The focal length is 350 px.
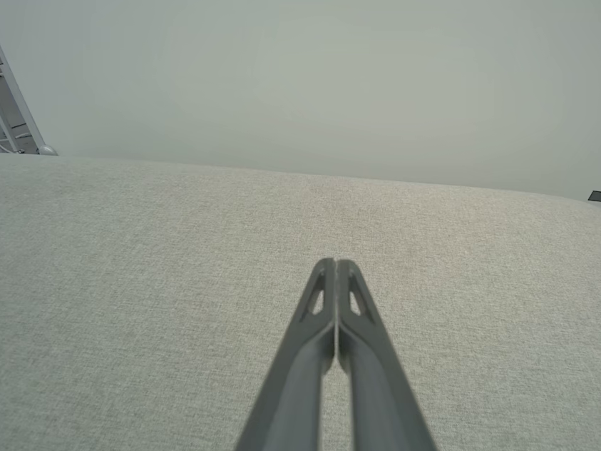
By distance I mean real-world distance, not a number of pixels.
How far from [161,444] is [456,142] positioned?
0.58m

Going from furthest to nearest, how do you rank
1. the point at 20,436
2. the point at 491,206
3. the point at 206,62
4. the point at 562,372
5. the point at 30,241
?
the point at 206,62 > the point at 491,206 > the point at 30,241 > the point at 562,372 > the point at 20,436

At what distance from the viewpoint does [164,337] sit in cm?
25.1

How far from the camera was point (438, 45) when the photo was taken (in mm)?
508

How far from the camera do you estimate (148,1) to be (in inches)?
22.99

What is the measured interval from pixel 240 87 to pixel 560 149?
551 mm

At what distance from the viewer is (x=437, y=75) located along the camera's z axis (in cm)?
53.3

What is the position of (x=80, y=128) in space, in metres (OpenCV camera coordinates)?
(-0.473, -0.207, 0.780)

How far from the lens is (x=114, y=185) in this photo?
0.43 metres

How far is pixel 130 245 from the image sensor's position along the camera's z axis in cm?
33.1

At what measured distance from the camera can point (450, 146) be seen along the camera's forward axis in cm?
59.0

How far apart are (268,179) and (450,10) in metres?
0.35

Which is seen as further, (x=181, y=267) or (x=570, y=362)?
(x=181, y=267)

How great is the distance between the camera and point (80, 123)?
77.1 centimetres

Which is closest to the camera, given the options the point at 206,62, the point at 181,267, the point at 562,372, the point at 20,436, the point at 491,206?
the point at 20,436

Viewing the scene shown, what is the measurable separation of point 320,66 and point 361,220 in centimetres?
32.5

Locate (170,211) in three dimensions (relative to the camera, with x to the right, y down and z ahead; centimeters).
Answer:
(-13.8, -1.4, 37.9)

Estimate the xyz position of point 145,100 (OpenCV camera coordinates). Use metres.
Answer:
(-0.298, -0.240, 0.697)

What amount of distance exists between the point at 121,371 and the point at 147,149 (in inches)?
24.75

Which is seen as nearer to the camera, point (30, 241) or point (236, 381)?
point (236, 381)

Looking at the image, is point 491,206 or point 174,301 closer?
point 174,301

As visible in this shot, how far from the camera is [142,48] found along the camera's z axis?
0.63 m

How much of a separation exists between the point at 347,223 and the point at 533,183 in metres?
0.43
